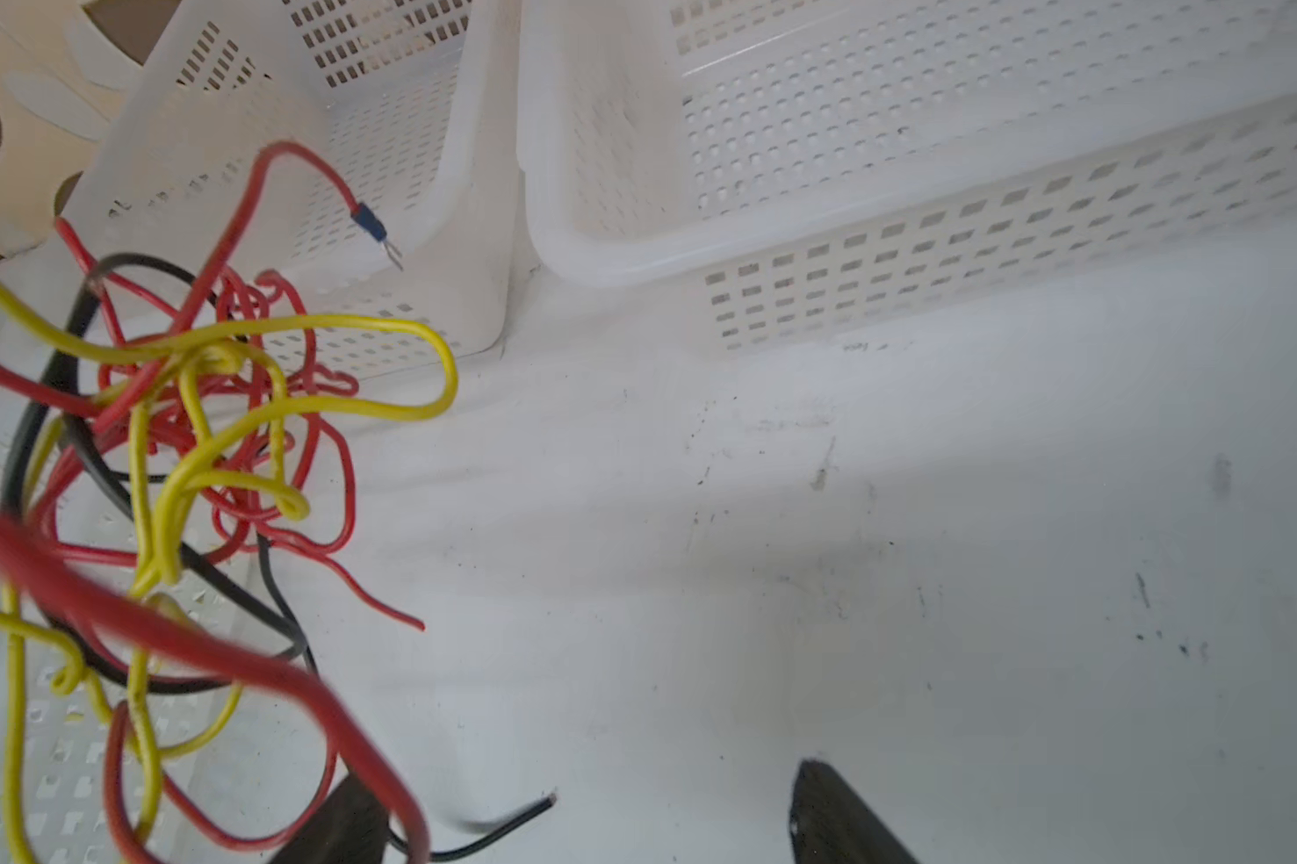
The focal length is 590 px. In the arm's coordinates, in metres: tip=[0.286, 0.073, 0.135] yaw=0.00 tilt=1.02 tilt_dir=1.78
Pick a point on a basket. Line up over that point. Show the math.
Basket: at (829, 138)
Spot straight below the gripper: (703, 808)
Offset right in the image ≈ 0.091 m
Offset up in the image ≈ 0.272 m
Image right, in the arm's axes = (cos(yaw), sin(yaw)) = (cos(0.00), sin(0.00)) = (1.000, 0.000)
Image up, in the arm's axes = (-sin(yaw), cos(yaw)) = (0.000, 1.000)
Move = offset right · image right + offset up · image up = 0.091 · (1.000, 0.000) + 0.272 · (0.000, 1.000) = (0.091, 0.272) m
Goal = tip + move = (0.286, 0.073) + (0.091, 0.272) = (0.377, 0.345) m
Distance to move = √(0.091² + 0.272²) = 0.287 m
Lined up to begin with (within 0.02 m)? 0.287 ≥ 0.02, so no
